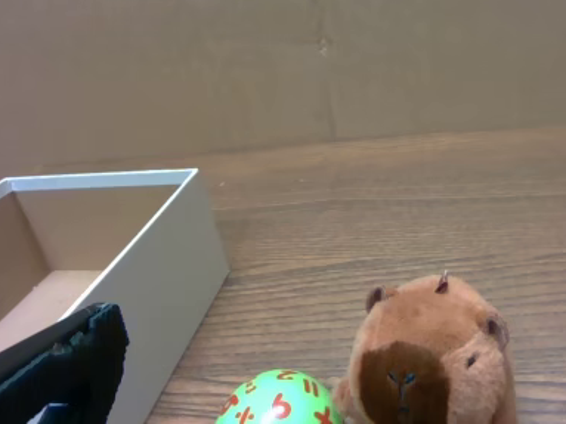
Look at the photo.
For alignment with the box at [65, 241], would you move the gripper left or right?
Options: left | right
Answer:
left
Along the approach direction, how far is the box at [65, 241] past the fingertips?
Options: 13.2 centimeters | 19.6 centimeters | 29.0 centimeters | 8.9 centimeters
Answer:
29.0 centimeters
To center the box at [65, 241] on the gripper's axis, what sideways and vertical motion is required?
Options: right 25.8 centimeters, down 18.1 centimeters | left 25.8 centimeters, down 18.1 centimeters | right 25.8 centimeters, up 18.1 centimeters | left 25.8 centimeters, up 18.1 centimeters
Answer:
left 25.8 centimeters, down 18.1 centimeters
